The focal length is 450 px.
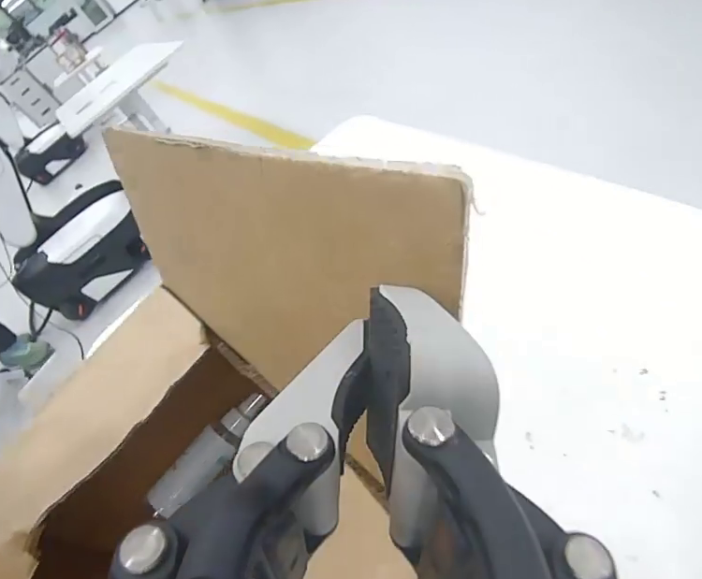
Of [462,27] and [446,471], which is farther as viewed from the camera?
[462,27]

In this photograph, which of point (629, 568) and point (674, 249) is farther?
point (674, 249)

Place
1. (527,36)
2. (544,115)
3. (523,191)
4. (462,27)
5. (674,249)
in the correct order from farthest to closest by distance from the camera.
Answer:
(462,27), (527,36), (544,115), (523,191), (674,249)

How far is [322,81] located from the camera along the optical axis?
261.0 cm

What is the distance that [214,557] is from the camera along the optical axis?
6.0 centimetres

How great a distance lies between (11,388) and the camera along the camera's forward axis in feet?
6.91

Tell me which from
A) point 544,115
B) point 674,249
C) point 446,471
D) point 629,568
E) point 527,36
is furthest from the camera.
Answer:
point 527,36

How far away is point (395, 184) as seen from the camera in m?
0.11

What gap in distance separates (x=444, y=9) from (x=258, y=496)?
283.9cm

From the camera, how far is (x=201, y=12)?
574.6cm

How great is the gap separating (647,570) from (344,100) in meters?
2.39

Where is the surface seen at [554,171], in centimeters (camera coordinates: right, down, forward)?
(20.2, -11.8, 44.5)

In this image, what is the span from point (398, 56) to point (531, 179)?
215.9 centimetres

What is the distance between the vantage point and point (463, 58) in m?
2.01

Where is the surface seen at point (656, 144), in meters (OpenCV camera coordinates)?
(0.837, -0.402, 1.192)

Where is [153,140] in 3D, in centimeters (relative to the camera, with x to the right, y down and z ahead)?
(-9.0, -6.7, 21.3)

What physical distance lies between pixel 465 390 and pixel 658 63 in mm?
1771

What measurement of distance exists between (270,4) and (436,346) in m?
5.16

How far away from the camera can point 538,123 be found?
4.886 feet

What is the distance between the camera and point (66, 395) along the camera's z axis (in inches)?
12.77

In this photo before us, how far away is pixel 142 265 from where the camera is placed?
88.02 inches

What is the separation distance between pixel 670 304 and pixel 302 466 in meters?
0.33
